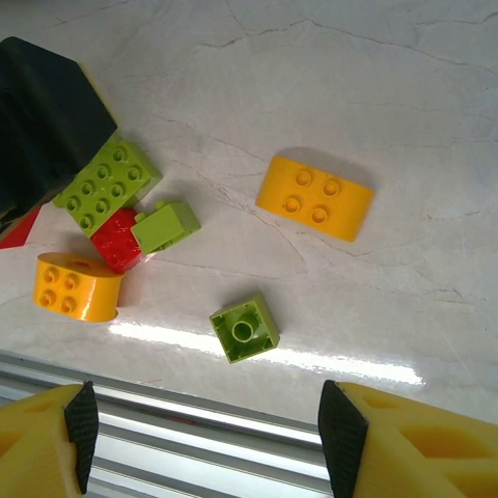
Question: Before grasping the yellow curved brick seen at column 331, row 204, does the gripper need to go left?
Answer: no

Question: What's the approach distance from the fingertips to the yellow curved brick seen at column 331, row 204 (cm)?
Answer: 14.6 centimeters

